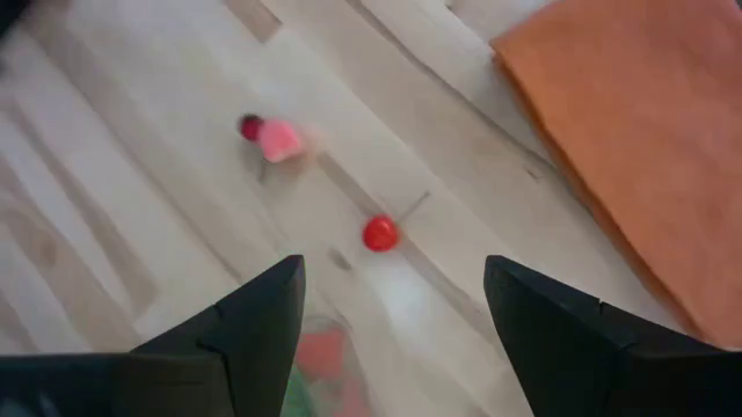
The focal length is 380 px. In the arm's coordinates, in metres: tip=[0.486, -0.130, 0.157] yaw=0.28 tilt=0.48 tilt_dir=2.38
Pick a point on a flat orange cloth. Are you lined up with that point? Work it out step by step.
Flat orange cloth: at (638, 127)
Going straight down, the gripper lands at: (444, 246)
Gap right in the picture ≈ 0.117 m
Gap up in the picture ≈ 0.075 m
Picture right, in the arm's axes = (cos(yaw), sin(yaw)) = (cos(0.28), sin(0.28)) = (0.961, 0.276)
Picture up, in the arm's axes = (-sin(yaw), cos(yaw)) = (-0.276, 0.961)
Move = gap right × picture right + gap up × picture up = 0.117 × (0.961, 0.276) + 0.075 × (-0.276, 0.961) = (0.092, 0.104) m
New position = tip + move = (0.486, -0.130) + (0.092, 0.104) = (0.578, -0.026) m
Distance to move = √(0.092² + 0.104²) = 0.139 m
Lined up (within 0.02 m)? 0.139 ≥ 0.02, so no
